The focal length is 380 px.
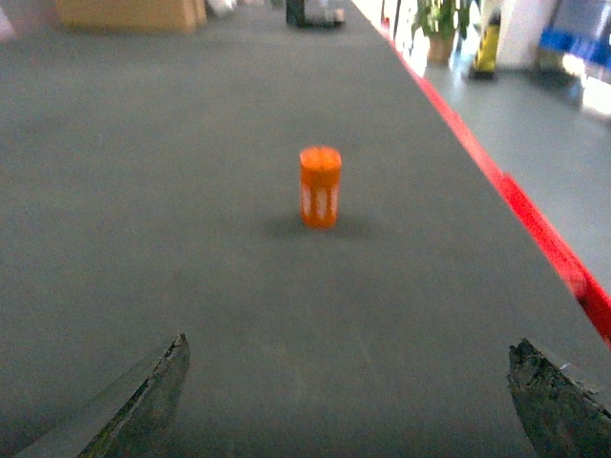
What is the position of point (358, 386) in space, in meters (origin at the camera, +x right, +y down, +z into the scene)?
(0.036, 0.117, 0.297)

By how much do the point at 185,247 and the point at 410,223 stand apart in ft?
0.864

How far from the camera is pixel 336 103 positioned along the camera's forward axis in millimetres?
831

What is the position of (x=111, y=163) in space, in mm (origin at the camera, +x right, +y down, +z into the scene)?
(-305, -112, 579)

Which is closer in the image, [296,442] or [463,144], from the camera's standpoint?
[296,442]

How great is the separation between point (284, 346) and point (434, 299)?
0.153 m

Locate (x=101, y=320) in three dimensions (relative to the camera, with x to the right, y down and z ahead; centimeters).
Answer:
(-18.6, 7.4, 33.8)

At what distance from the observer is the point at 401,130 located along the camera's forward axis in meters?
0.722

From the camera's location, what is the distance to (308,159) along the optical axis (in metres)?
0.414

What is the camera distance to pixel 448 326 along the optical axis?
343mm

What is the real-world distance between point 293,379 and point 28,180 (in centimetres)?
48.6

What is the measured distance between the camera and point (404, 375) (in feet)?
1.001

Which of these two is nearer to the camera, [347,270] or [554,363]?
[554,363]

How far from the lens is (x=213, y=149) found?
63.0 cm

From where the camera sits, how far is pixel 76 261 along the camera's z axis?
39.7cm

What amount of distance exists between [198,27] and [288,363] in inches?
61.79

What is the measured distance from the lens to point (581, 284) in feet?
1.275

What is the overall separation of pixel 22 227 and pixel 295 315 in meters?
0.345

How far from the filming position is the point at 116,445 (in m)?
0.069

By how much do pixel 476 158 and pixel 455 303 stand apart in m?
0.354

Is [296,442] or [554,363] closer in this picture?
[554,363]

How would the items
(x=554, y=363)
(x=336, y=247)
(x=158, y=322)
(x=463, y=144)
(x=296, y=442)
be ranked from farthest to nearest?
1. (x=463, y=144)
2. (x=336, y=247)
3. (x=158, y=322)
4. (x=296, y=442)
5. (x=554, y=363)

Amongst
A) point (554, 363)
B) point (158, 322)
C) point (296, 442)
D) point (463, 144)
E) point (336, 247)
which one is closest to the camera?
point (554, 363)
